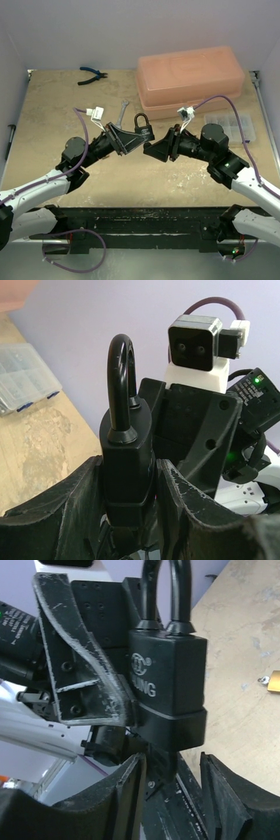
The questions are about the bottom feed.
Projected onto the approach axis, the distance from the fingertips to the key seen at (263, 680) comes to 24.4 cm.
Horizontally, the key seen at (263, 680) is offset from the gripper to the right.
